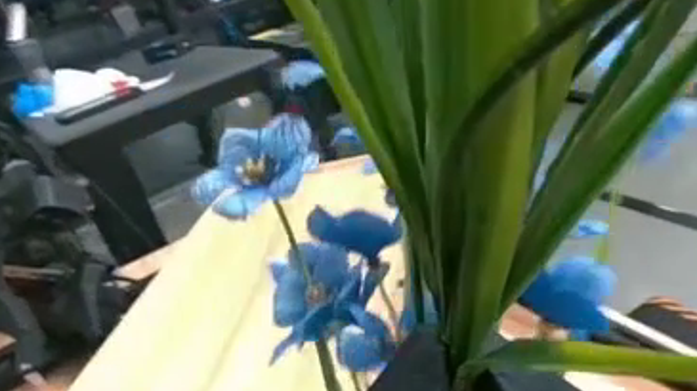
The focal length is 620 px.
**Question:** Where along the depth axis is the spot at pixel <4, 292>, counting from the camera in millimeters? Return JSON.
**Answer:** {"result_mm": 552}

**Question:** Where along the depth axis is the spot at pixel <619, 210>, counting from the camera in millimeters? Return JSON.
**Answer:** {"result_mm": 2227}

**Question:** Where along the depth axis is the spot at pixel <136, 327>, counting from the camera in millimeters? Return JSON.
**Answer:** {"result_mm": 433}

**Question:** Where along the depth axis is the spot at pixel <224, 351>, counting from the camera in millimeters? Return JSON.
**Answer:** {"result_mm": 370}

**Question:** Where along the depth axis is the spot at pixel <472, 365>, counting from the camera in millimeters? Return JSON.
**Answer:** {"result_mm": 91}

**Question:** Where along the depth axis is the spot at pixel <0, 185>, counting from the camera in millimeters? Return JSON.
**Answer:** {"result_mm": 594}

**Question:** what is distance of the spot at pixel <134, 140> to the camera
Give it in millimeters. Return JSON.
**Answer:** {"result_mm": 1196}

